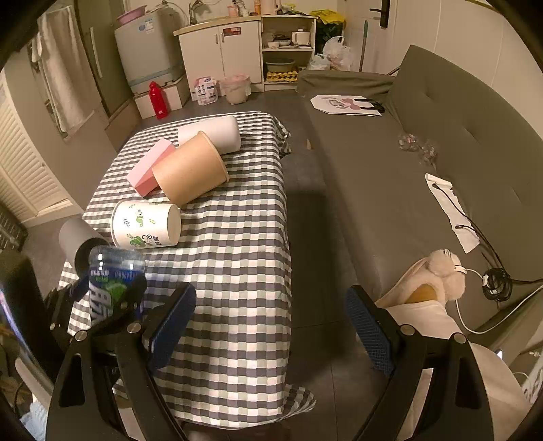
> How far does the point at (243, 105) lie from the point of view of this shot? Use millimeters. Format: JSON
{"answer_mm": 1547}
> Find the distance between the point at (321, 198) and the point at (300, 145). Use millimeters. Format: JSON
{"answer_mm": 440}
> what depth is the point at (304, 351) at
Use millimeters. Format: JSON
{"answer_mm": 626}
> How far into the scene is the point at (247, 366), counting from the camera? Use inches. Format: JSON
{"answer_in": 7.0}
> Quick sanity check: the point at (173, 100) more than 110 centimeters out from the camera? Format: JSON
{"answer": true}
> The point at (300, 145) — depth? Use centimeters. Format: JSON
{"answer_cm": 121.2}
